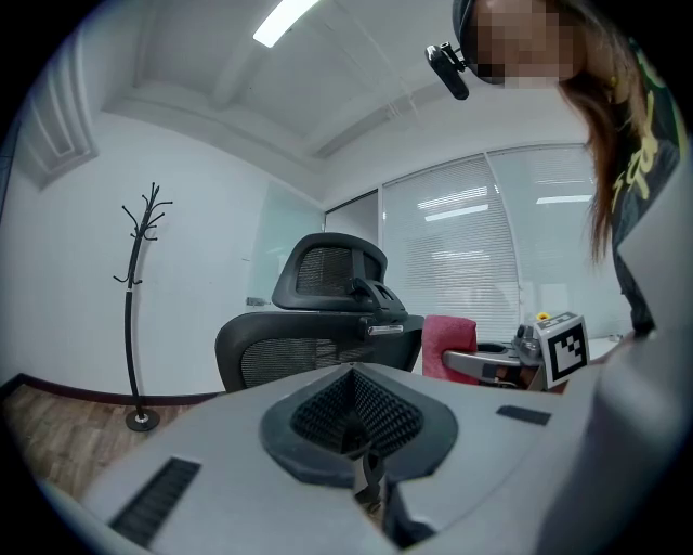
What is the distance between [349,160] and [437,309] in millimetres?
2234

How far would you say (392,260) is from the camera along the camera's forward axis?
147.3 cm

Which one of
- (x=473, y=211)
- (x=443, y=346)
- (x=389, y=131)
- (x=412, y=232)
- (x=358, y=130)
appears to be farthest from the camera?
(x=358, y=130)

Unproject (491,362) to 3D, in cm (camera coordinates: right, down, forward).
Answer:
(17.5, 10.2, 14.9)

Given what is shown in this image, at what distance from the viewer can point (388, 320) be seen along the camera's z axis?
0.273 meters

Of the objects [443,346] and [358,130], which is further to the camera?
[358,130]

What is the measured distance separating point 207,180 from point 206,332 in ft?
4.625

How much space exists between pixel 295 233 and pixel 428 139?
1.849 metres

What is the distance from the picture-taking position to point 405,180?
1480mm

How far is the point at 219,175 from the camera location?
47.95 inches

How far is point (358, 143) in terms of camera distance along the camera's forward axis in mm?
1986

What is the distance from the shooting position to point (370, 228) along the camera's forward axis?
1.716 m

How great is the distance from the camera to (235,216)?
1.361m

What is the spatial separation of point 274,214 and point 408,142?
68.38 inches

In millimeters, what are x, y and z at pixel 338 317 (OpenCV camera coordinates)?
(-15, 61, 258)

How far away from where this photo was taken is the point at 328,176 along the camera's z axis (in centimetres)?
228.8

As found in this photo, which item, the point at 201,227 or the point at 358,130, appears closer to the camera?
the point at 201,227

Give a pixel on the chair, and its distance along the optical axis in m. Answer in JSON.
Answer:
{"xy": [326, 325], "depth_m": 0.246}
